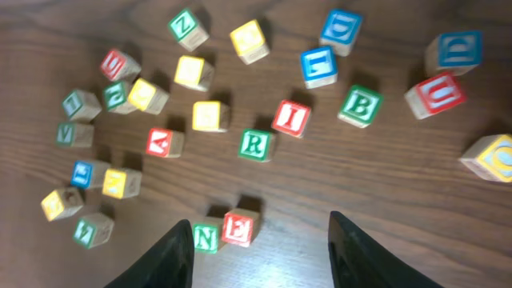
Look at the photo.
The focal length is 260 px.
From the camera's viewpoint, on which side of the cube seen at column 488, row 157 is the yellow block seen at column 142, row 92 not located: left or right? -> right
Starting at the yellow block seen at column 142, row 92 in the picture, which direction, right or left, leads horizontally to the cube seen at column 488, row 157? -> right
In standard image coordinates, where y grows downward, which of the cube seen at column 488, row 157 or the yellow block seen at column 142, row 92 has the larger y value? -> the cube
